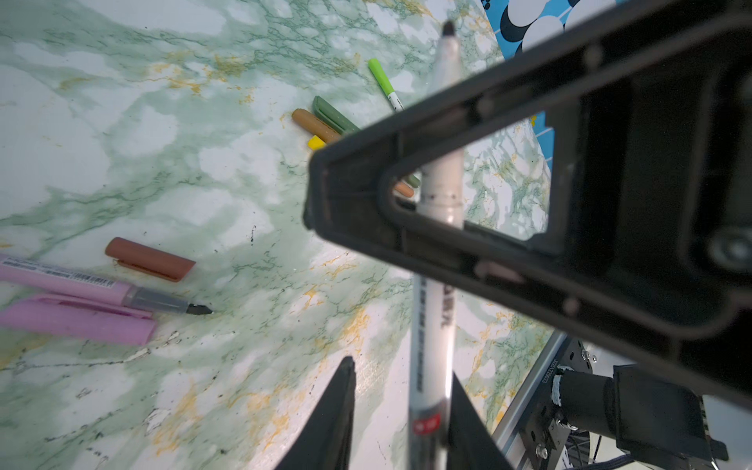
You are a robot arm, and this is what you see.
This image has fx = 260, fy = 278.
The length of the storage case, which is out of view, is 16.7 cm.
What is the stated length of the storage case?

16.7 cm

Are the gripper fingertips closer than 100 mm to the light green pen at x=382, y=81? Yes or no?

No.

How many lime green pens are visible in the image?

There is one lime green pen.

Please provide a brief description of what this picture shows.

A black robotic gripper holds a white pen above a marble-patterned surface on which several coloured pens and pen caps are lying.

